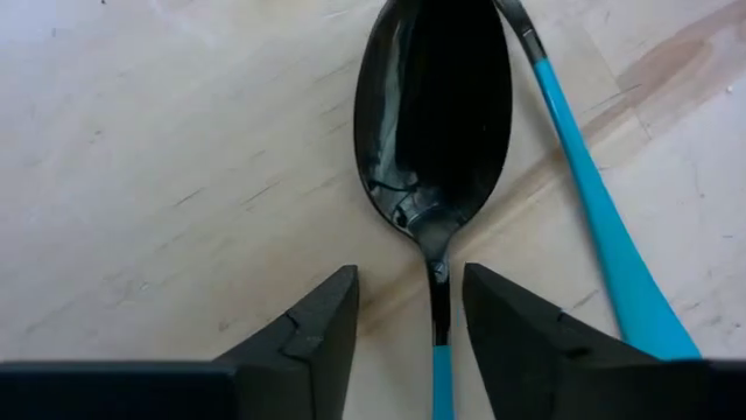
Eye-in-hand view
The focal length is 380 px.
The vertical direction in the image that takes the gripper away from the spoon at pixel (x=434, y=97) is down.
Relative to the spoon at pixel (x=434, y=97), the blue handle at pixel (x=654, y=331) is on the right in the image.
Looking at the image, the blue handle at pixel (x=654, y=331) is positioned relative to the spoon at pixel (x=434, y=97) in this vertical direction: down.
